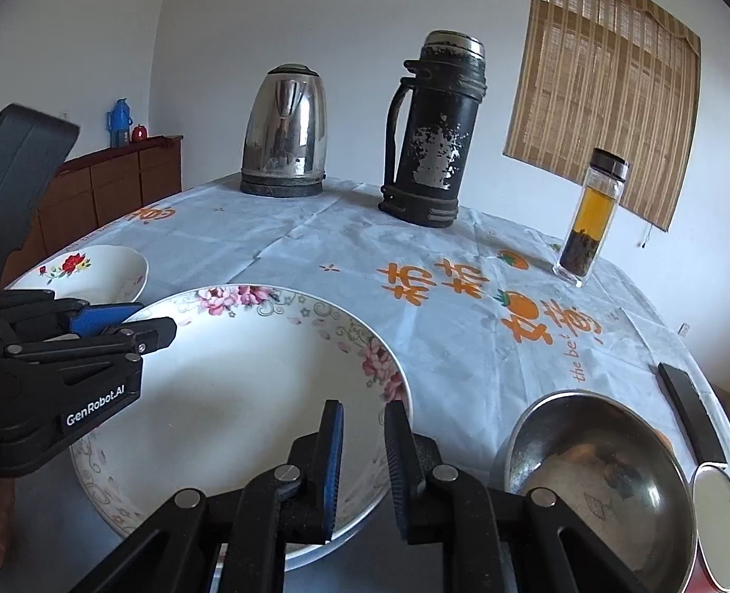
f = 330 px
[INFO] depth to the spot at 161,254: 12 inches
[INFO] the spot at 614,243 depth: 59 inches
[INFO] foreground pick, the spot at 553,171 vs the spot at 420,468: The spot at 420,468
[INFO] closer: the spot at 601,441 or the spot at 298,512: The spot at 298,512
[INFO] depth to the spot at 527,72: 50 inches
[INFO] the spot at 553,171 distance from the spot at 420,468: 74 inches
